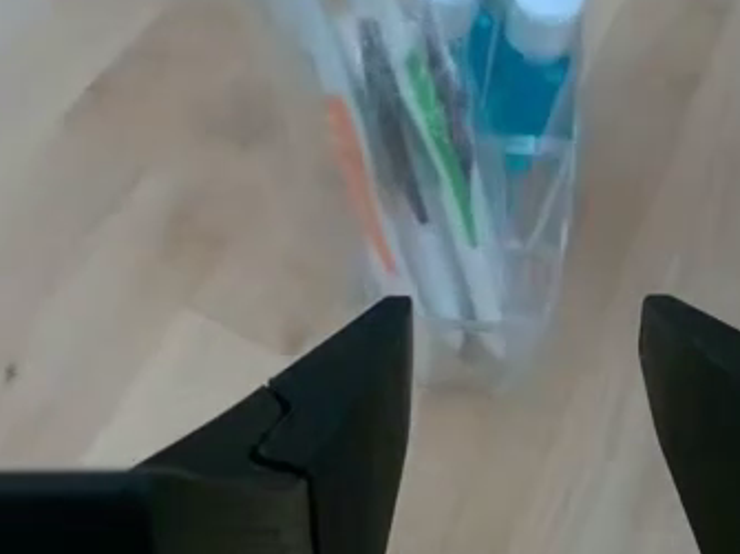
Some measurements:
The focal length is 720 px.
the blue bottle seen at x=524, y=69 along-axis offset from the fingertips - 13.2 cm
